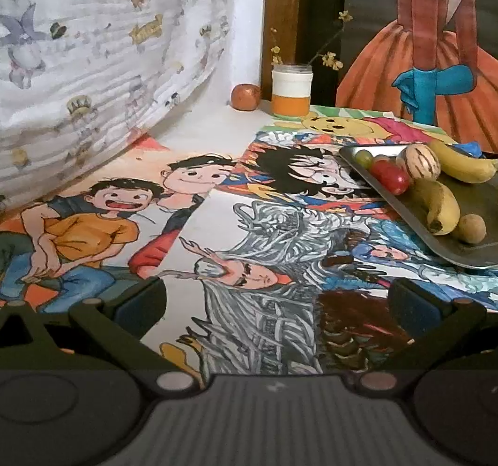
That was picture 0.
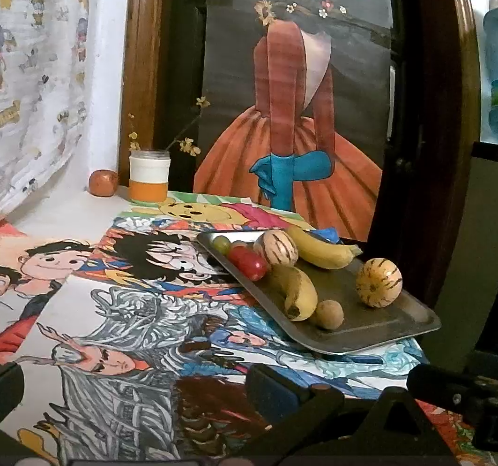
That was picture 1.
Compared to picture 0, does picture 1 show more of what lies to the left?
No.

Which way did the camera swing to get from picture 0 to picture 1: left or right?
Right.

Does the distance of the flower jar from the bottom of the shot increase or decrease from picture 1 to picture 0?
Increase.

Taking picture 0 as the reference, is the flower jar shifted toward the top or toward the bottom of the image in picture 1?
Toward the bottom.

